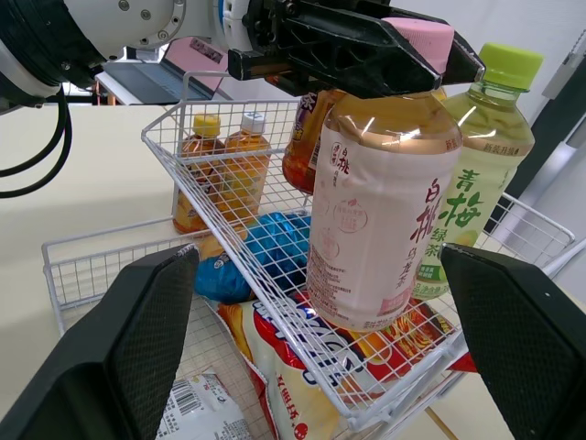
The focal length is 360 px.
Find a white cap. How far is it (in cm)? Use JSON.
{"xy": [253, 121], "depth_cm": 40.4}
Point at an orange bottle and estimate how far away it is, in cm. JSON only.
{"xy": [204, 142], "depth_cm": 38.7}
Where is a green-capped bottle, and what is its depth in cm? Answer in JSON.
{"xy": [497, 133], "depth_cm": 18.9}
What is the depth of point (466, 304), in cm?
9.1
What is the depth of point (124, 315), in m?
0.06
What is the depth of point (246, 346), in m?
0.29
